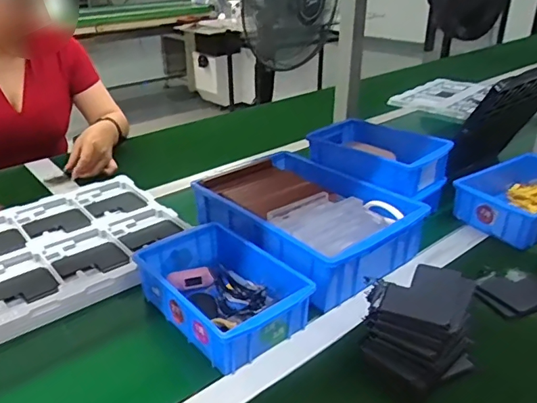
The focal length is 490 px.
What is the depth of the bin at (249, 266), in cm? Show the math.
Edges: (173, 234), (280, 341)
Physical size ≈ 18.4 cm
Size in the image = √((280 − 173)² + (341 − 234)²) = 151 px
Depth = focal length × physical size / size in the image = 490 × 18.4 / 151 = 59.7 cm
